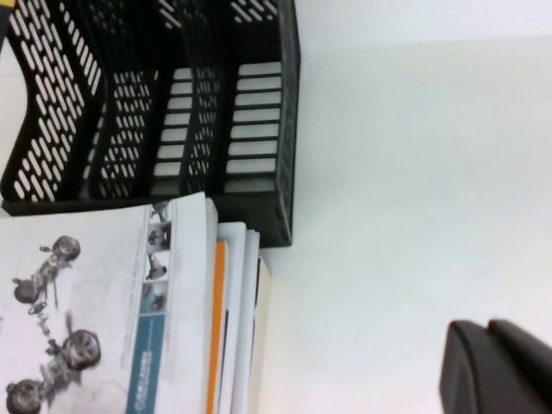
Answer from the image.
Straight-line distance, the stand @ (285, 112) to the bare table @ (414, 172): 150 mm.
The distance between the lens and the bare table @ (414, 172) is 523 mm.
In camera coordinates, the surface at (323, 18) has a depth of 592 mm.
